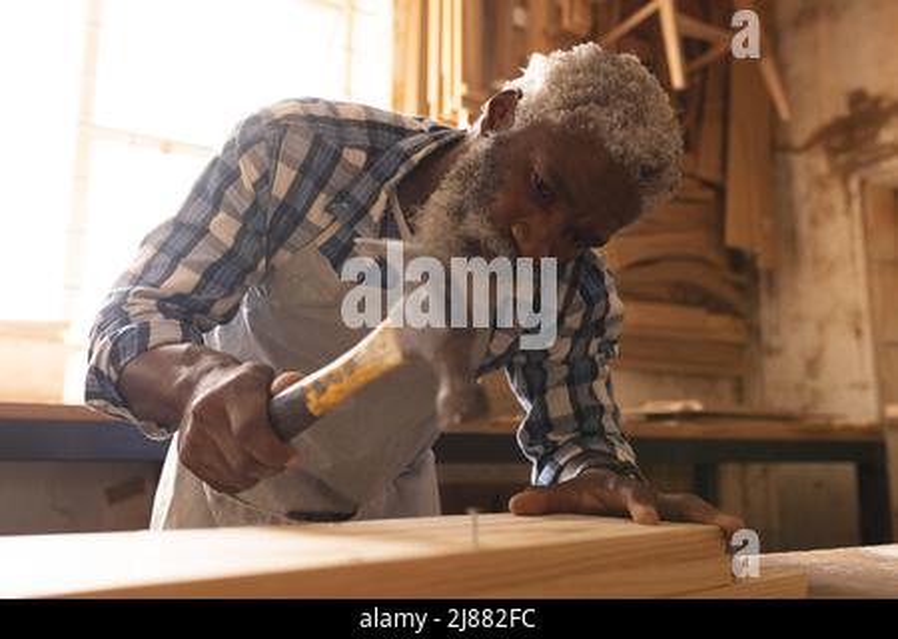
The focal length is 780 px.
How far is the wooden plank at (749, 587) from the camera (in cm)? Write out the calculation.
Endpoints: (675, 597), (807, 594)
True size ≈ 17.5 cm
Size in pixels = √((807 - 675)² + (597 - 594)²) = 132 px
Depth = focal length × true size / size in pixels = 780 × 17.5 / 132 = 103.4 cm
